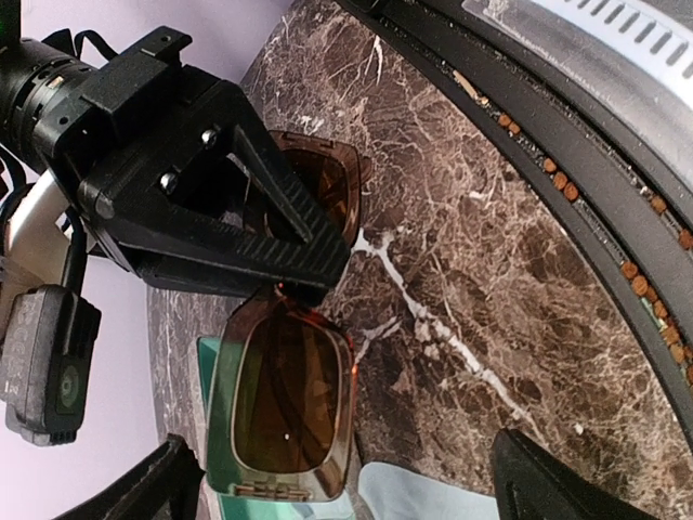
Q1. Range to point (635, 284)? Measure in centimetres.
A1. Roughly 12.5 centimetres.

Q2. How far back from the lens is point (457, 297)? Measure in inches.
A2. Approximately 7.7 inches.

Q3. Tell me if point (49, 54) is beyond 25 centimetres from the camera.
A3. No

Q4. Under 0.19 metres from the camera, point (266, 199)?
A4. Yes

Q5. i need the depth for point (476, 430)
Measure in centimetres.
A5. 16.9 centimetres from the camera.

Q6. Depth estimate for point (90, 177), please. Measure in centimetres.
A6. About 9.3 centimetres from the camera.

